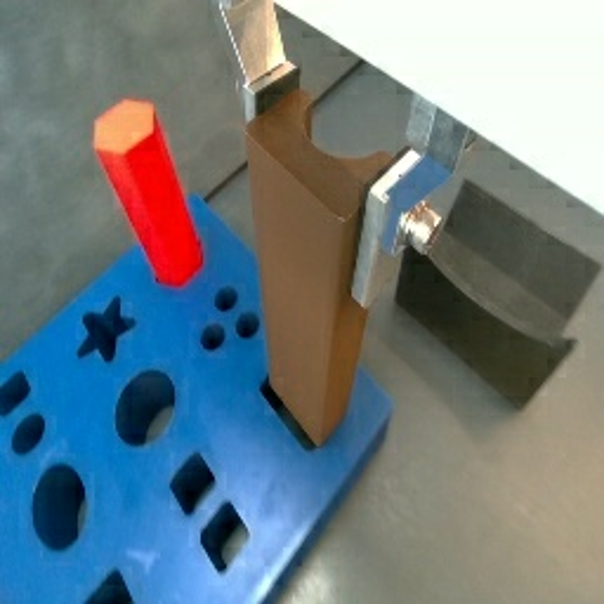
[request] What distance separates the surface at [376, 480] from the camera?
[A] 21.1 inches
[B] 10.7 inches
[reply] [B]
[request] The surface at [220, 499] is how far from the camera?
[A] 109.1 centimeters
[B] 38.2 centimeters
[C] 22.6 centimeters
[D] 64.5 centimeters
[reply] [C]
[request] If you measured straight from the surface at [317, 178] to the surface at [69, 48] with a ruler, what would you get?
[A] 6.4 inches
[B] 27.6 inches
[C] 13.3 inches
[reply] [C]
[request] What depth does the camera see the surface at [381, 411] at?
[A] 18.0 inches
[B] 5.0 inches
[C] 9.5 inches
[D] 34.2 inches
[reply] [C]
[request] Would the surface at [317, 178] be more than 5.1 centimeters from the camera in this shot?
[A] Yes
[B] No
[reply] [A]
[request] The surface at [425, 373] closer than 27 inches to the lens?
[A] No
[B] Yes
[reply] [B]
